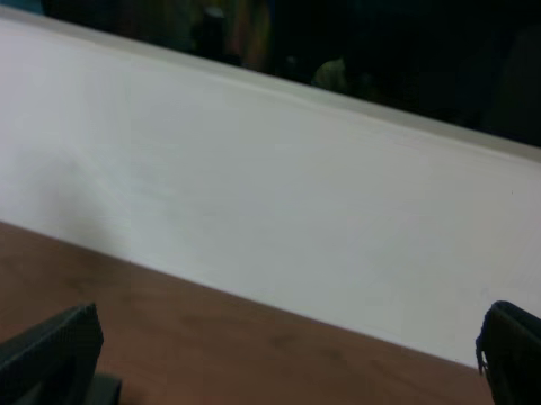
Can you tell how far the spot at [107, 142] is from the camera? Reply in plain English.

The camera is separated from the spot at [107, 142] by 0.621 meters.

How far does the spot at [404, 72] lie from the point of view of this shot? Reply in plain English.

The image puts the spot at [404, 72] at a depth of 0.597 meters.

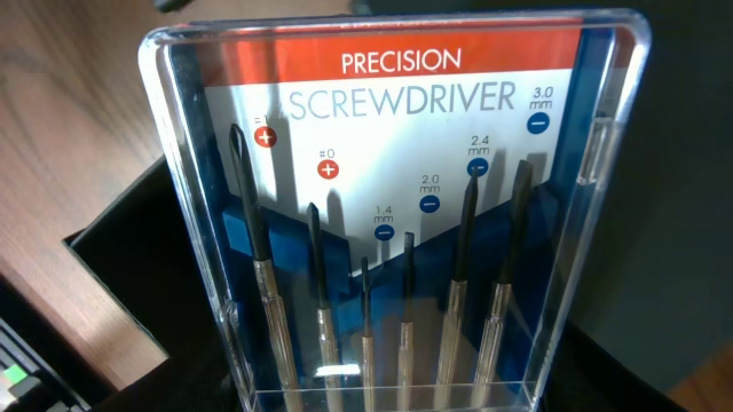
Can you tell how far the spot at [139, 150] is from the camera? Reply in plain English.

The camera is separated from the spot at [139, 150] by 0.253 meters.

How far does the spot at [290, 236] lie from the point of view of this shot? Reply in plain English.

The image puts the spot at [290, 236] at a depth of 0.064 meters.

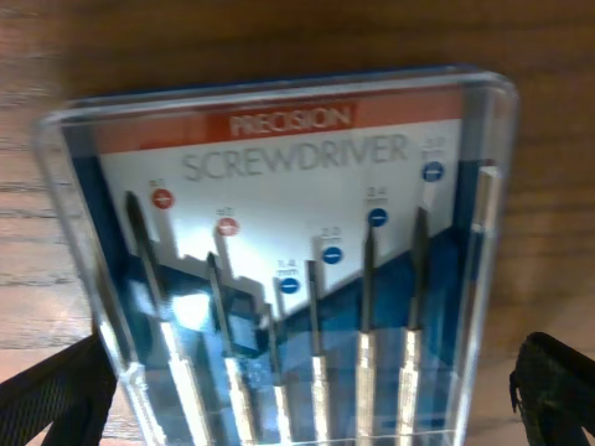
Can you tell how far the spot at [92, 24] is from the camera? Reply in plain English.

The camera is separated from the spot at [92, 24] by 0.065 meters.

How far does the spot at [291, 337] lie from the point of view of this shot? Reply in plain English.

The image puts the spot at [291, 337] at a depth of 0.085 meters.

